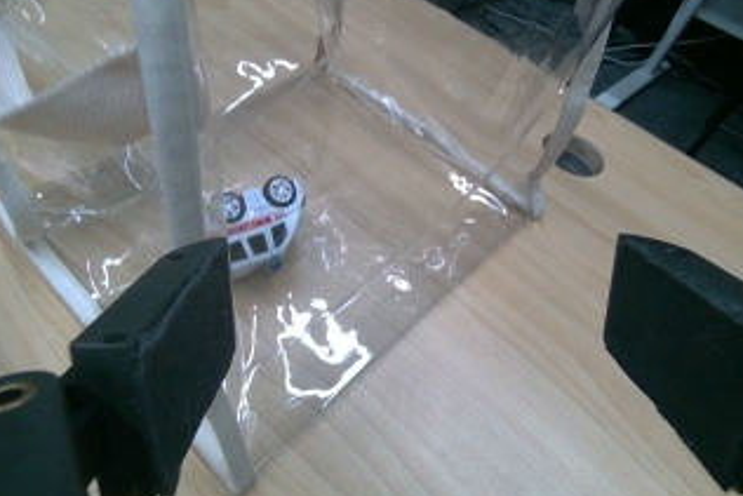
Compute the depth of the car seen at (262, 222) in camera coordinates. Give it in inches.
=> Somewhere near 9.8 in.
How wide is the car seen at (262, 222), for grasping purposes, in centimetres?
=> I'd put it at 3.6 cm.
